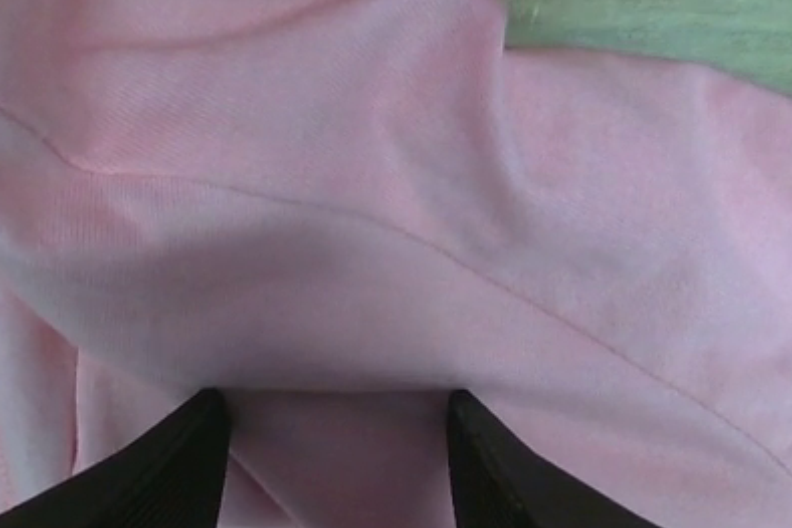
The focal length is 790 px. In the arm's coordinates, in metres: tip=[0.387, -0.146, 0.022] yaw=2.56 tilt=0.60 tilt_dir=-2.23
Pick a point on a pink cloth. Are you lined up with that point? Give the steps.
Pink cloth: pixel (195, 151)
Going straight down, the gripper lands at: (331, 409)
Gap right in the image ≈ -0.022 m
Gap up in the image ≈ 0.049 m
Image right, in the arm's axes = (cos(yaw), sin(yaw)) = (cos(2.56), sin(2.56)) = (-0.836, 0.549)
Image up, in the arm's axes = (-sin(yaw), cos(yaw)) = (-0.549, -0.836)
Move = gap right * image right + gap up * image up = -0.022 * (-0.836, 0.549) + 0.049 * (-0.549, -0.836) = (-0.009, -0.053) m
New position = tip + move = (0.387, -0.146) + (-0.009, -0.053) = (0.378, -0.199) m
Length of the move = sqrt((-0.009)^2 + (-0.053)^2) = 0.054 m
Lined up (within 0.02 m)? 0.054 >= 0.02, so no
